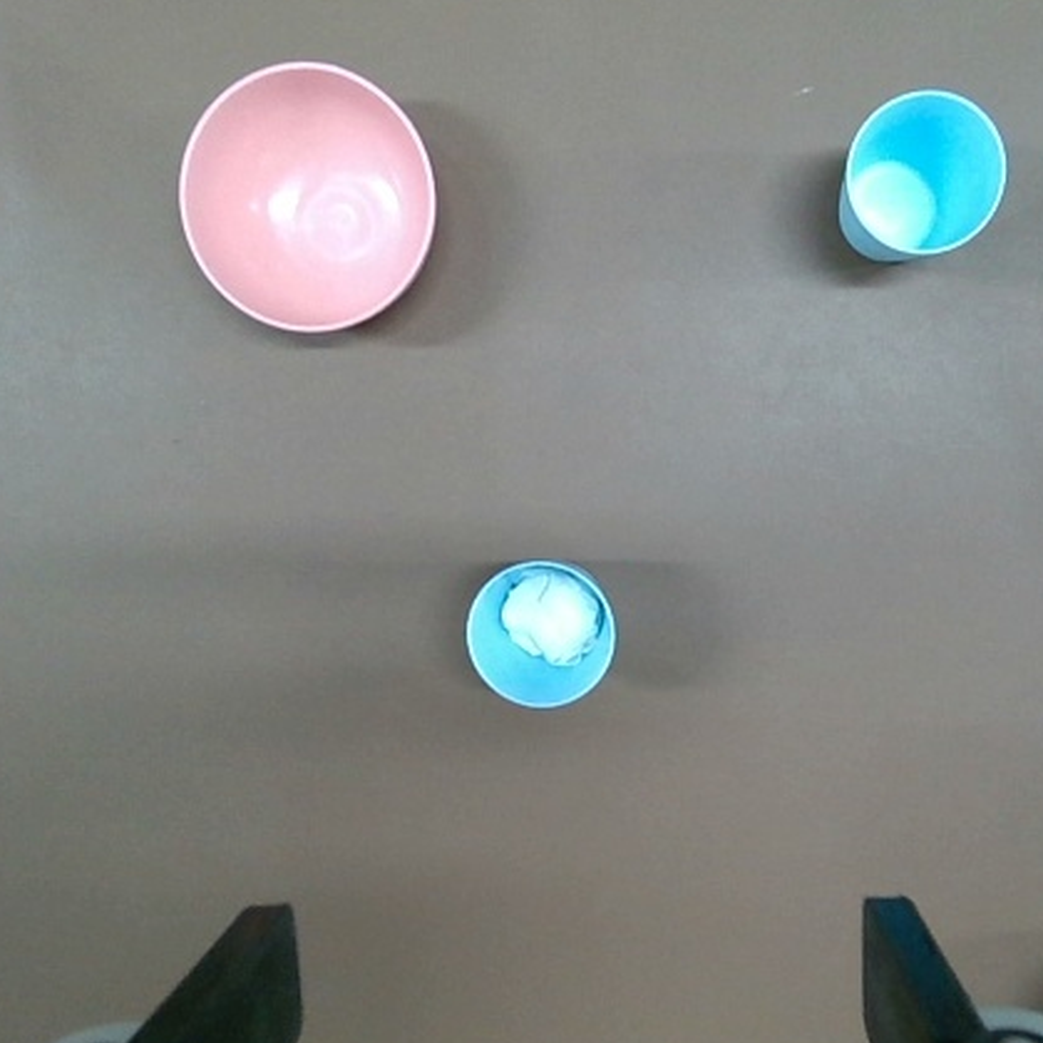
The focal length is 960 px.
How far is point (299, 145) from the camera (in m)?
0.523
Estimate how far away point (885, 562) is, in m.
0.567
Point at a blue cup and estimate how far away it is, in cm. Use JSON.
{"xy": [925, 167], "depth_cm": 52.0}
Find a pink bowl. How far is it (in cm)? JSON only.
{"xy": [306, 187], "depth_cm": 53.4}
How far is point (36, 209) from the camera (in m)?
0.554
